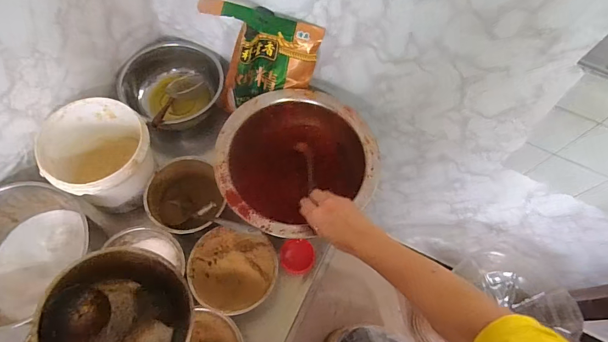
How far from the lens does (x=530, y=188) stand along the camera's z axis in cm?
78.9

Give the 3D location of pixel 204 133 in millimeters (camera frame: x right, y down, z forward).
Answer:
(-254, -96, 936)

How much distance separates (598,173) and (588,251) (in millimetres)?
332

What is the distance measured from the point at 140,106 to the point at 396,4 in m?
0.585

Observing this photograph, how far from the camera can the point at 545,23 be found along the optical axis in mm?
489

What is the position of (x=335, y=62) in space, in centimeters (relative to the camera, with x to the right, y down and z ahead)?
(6.1, -21.2, 72.8)

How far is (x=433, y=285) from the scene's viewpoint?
1.458 ft

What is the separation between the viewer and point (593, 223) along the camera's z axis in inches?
31.75

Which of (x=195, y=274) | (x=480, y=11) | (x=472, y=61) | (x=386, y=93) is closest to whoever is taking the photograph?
(x=480, y=11)

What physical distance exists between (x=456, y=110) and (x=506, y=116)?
0.084 metres

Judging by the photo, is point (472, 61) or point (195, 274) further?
point (195, 274)

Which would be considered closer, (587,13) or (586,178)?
(587,13)

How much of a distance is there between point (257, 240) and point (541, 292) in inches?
25.69

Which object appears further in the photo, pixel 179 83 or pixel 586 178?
pixel 179 83

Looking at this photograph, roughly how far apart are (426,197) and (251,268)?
547mm

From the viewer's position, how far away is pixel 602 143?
2.006ft

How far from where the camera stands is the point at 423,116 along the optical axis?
0.752 meters

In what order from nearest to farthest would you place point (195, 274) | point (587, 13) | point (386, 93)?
point (587, 13), point (195, 274), point (386, 93)

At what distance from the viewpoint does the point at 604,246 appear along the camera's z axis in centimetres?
85.8

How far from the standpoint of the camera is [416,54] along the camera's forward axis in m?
0.631

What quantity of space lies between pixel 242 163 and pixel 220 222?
5.65 inches

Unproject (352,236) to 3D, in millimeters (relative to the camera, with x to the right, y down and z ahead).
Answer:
(67, 92, 524)

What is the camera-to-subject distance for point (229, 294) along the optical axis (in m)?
0.666
